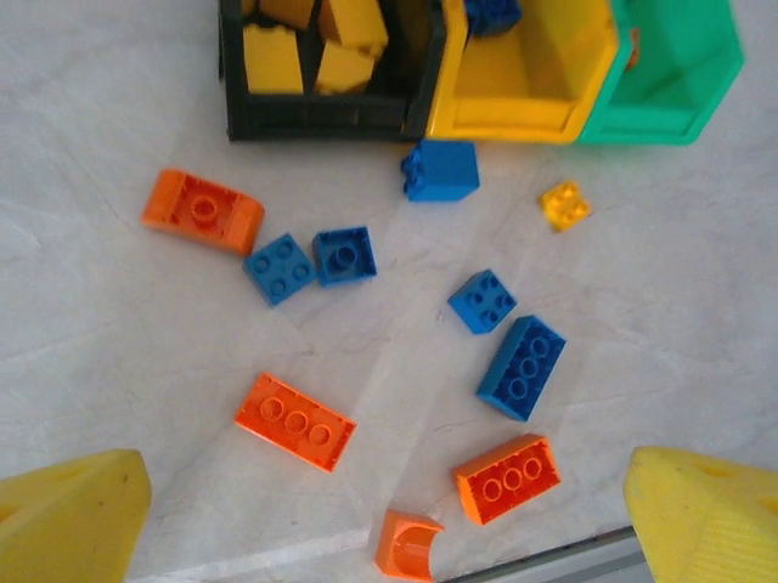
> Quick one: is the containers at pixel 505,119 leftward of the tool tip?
nope
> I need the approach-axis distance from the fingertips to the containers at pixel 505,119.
Close to 0.264 m.
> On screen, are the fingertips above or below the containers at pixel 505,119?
In the camera image, the fingertips are below the containers at pixel 505,119.
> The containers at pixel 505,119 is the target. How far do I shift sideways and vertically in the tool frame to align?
It's 0.081 m to the right and 0.038 m up in the gripper's frame.
